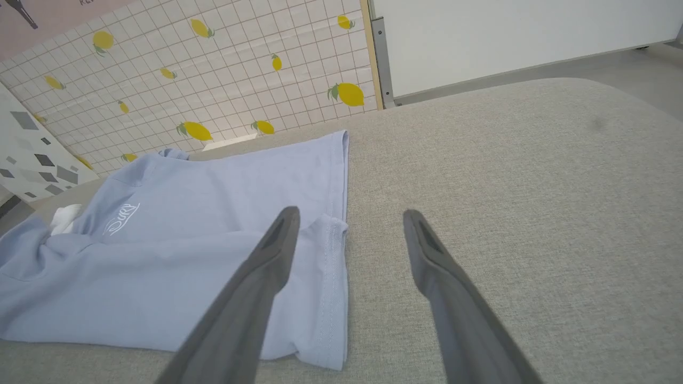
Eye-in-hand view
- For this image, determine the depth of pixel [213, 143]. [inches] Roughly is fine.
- Depth: 36 inches.
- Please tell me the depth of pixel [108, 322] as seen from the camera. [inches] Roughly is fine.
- Approximately 9 inches.
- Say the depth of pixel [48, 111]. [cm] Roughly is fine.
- I'd estimate 84 centimetres.
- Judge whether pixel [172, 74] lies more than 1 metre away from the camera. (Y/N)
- N
